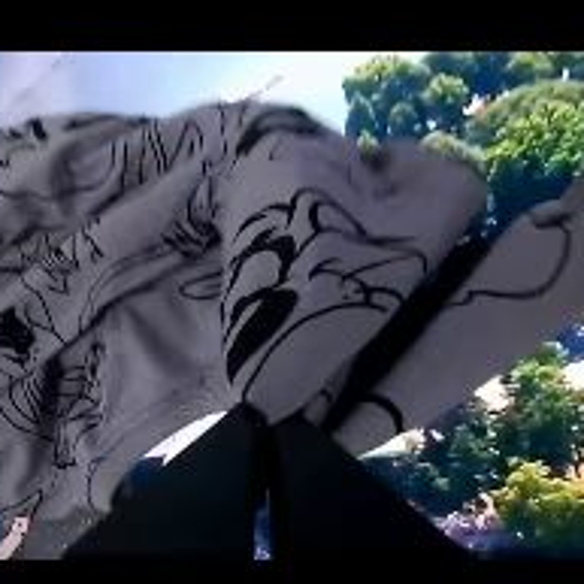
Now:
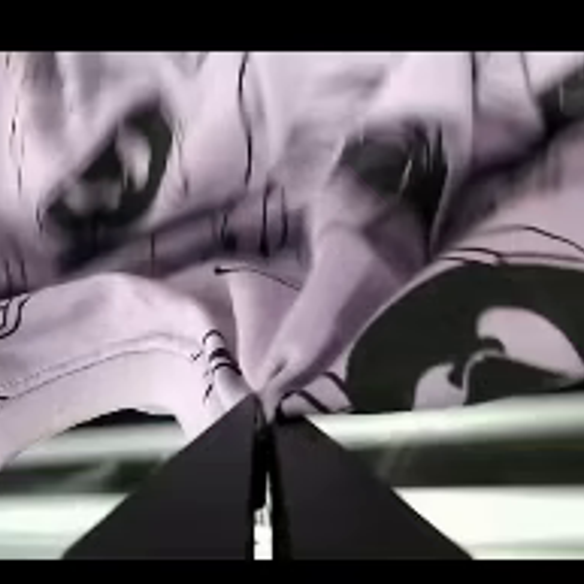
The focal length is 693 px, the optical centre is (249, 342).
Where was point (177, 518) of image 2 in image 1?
on the gripper
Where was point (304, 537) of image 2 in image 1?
on the gripper
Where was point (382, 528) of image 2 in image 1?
on the gripper
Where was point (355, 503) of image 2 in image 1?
on the gripper
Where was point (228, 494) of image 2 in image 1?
on the gripper
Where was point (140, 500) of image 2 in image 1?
on the gripper
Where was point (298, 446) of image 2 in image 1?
on the gripper
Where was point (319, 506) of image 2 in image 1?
on the gripper
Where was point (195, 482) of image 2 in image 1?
on the gripper
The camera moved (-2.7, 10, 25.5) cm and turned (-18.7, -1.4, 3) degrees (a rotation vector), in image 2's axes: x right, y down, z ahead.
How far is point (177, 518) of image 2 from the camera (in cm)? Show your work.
Same point in image 1: it moves with the camera, so can't triangulate
Depth by eye ≈ 10.3 cm
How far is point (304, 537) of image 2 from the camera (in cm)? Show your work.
Same point in image 1: it moves with the camera, so can't triangulate
Depth by eye ≈ 10.3 cm
